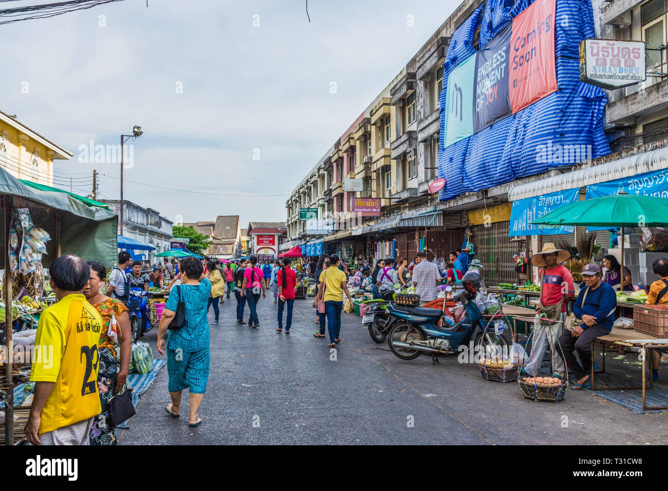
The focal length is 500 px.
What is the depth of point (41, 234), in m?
5.020
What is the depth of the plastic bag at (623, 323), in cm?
832.8
